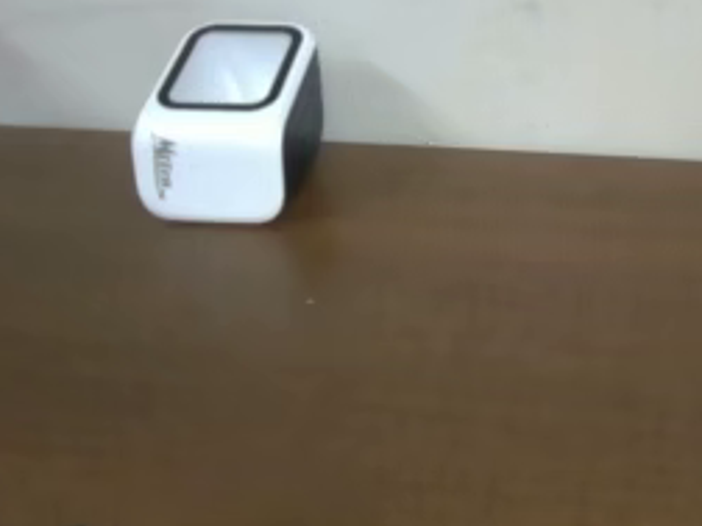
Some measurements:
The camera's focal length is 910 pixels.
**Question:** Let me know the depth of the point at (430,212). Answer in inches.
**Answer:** 21.9 in

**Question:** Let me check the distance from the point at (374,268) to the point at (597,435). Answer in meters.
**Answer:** 0.180 m

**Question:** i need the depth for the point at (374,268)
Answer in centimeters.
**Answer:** 50.4 cm

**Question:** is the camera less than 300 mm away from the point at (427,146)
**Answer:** No

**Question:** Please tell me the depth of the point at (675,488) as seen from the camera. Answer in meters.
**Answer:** 0.330 m

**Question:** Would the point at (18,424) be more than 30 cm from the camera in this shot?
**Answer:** Yes

